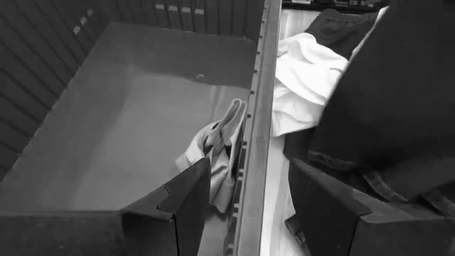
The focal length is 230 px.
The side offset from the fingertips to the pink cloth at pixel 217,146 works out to one inch left.
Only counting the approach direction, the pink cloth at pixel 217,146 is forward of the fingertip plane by eight inches.
